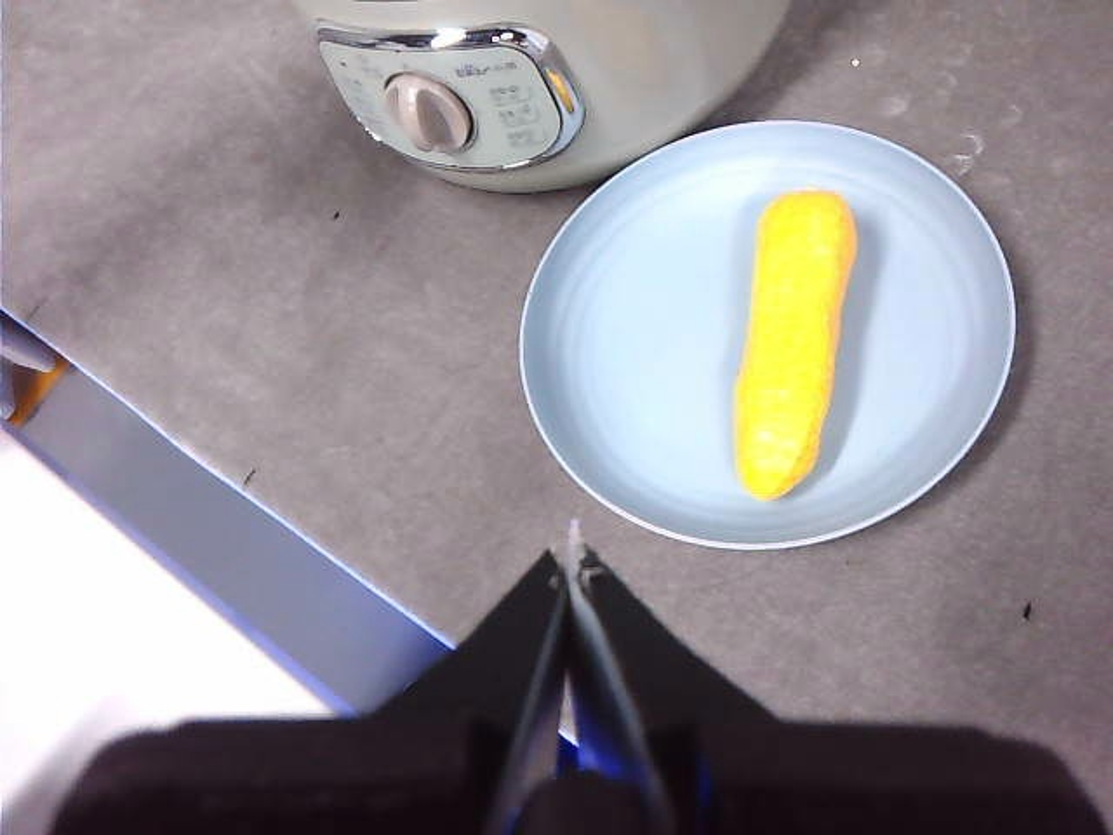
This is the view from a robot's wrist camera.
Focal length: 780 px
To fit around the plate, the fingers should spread 20 centimetres.
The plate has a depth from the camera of 36 centimetres.
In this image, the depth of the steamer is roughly 32 centimetres.
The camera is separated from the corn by 30 centimetres.
